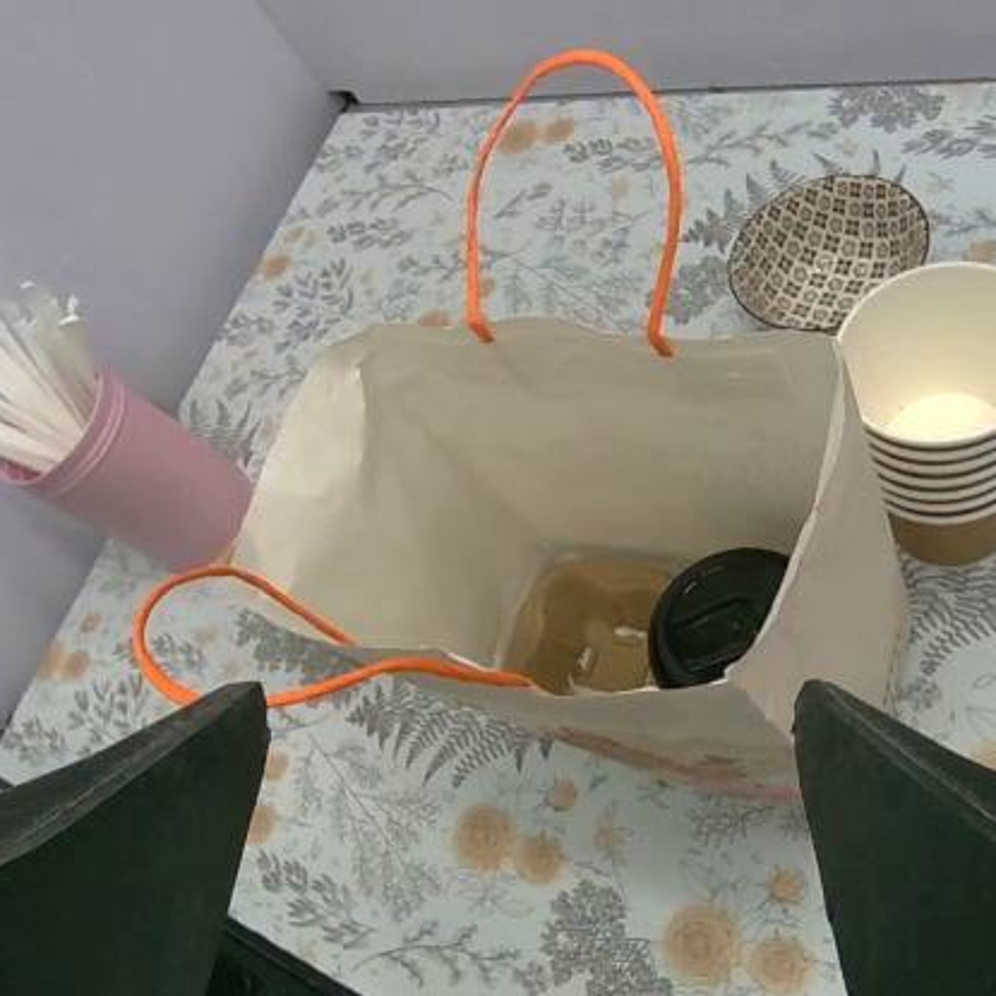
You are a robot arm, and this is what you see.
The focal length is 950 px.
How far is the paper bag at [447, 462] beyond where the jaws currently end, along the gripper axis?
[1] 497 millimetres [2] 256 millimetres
[2]
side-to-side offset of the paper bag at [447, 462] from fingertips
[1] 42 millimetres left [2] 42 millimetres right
[1]
